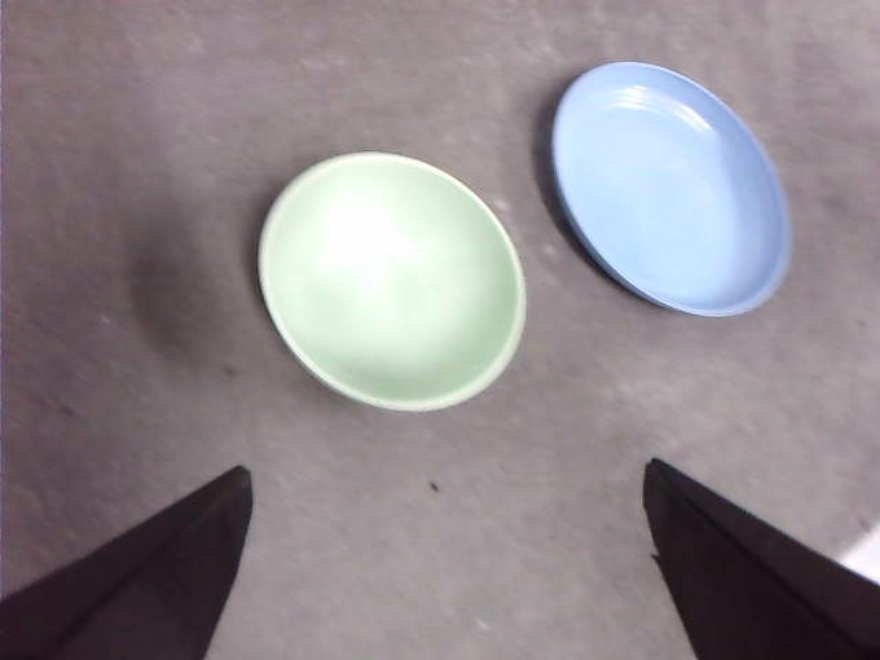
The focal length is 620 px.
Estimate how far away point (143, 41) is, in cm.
36.3
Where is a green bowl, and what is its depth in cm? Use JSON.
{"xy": [392, 282], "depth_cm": 36.4}
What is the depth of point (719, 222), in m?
0.482
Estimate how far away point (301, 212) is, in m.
0.321
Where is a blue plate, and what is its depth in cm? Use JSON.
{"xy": [673, 187], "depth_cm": 47.7}
